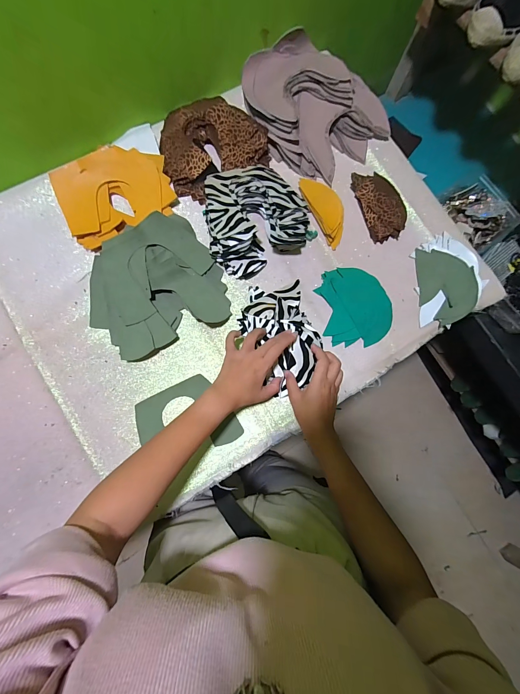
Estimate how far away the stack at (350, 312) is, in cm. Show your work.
Edge pixels: (348, 267), (348, 346)
Physical size ≈ 13.9 cm
Apparent size = 346 - 267 = 79 px
Focal length ≈ 290 px
Distance from the camera = focal length × physical size / apparent size = 290 × 13.9 / 79 = 51.0 cm
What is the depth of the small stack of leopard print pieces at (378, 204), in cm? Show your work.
Edge pixels: (354, 172), (383, 243)
Physical size ≈ 14.4 cm
Apparent size = √((383 - 354)² + (243 - 172)²) = 77 px
Distance from the camera = focal length × physical size / apparent size = 290 × 14.4 / 77 = 54.2 cm
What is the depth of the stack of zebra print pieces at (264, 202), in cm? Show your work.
Edge pixels: (251, 166), (250, 277)
Physical size ≈ 19.3 cm
Apparent size = √((251 - 250)² + (277 - 166)²) = 111 px
Distance from the camera = focal length × physical size / apparent size = 290 × 19.3 / 111 = 50.4 cm
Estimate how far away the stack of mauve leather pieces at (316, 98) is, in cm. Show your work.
Edge pixels: (261, 50), (362, 163)
Physical size ≈ 28.0 cm
Apparent size = √((362 - 261)² + (163 - 50)²) = 152 px
Distance from the camera = focal length × physical size / apparent size = 290 × 28.0 / 152 = 53.4 cm
